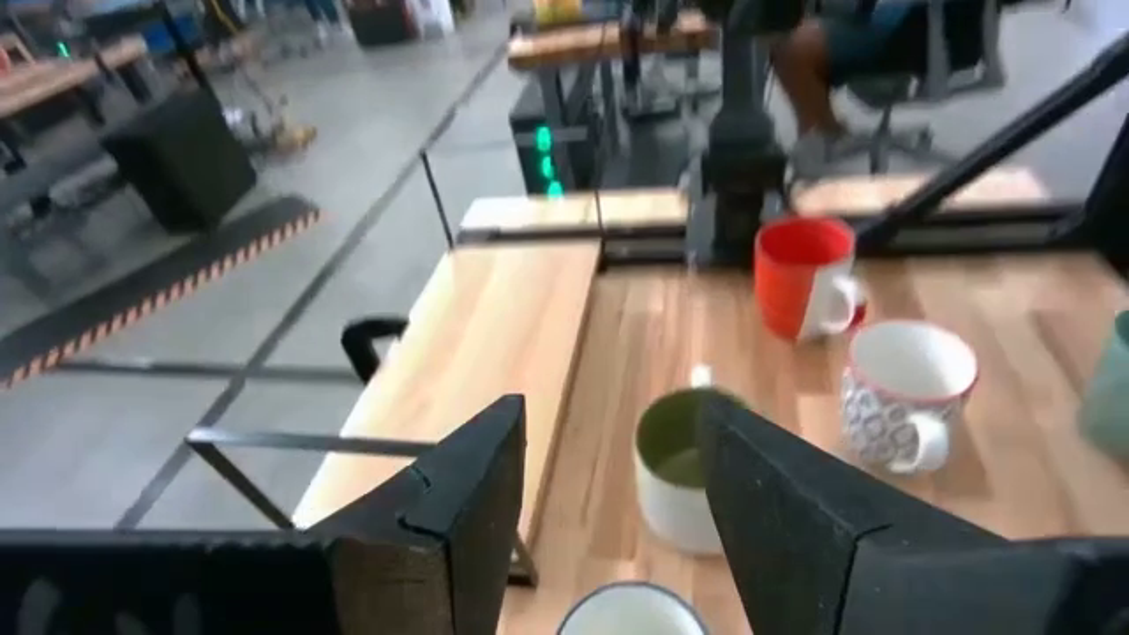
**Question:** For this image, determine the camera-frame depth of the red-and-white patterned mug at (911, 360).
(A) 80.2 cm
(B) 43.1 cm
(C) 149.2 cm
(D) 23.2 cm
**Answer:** B

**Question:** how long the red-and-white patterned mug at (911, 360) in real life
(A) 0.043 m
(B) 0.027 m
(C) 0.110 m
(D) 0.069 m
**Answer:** C

